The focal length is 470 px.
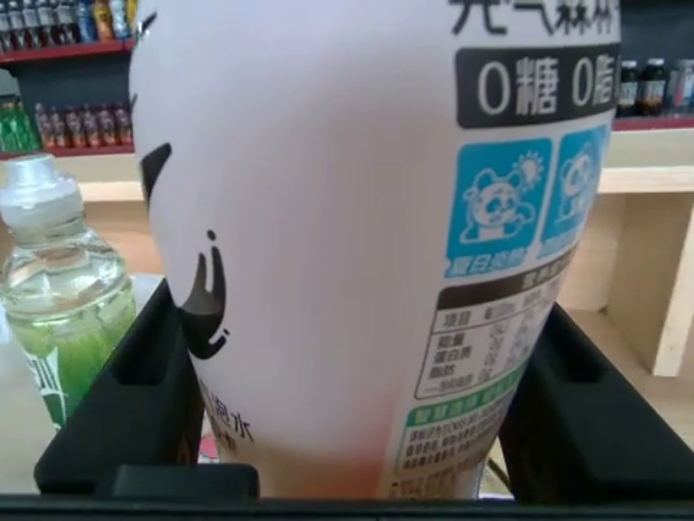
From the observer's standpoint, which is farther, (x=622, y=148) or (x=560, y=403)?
(x=622, y=148)

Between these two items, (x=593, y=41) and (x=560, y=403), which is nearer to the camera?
(x=593, y=41)

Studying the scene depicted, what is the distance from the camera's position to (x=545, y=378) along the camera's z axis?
8.5cm

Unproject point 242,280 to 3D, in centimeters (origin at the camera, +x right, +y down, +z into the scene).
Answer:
(-1.4, 0.3, 6.3)

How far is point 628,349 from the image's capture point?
436 mm

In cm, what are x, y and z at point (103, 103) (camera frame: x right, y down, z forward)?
(-93.4, -60.3, 174.3)

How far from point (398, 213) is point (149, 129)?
0.035 metres

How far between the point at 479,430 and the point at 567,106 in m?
0.053

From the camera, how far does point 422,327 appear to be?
64 mm

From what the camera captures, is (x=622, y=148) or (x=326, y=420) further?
(x=622, y=148)

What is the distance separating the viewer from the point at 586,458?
0.233ft

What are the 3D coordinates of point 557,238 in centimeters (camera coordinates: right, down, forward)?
(2.8, -0.3, 6.6)

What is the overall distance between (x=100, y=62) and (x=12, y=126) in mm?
423

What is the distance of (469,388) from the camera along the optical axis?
7.4 cm

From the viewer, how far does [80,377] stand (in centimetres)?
24.6

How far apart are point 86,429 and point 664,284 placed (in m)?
0.426

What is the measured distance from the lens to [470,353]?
0.228 ft

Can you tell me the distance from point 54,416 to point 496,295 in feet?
0.942

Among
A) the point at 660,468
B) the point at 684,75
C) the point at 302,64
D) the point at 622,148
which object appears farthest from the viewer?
the point at 684,75

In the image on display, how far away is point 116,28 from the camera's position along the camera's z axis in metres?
1.622

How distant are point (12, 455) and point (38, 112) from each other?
182.3 cm

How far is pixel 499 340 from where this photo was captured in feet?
0.233

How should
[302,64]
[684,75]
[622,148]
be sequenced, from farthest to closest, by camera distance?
[684,75] > [622,148] > [302,64]
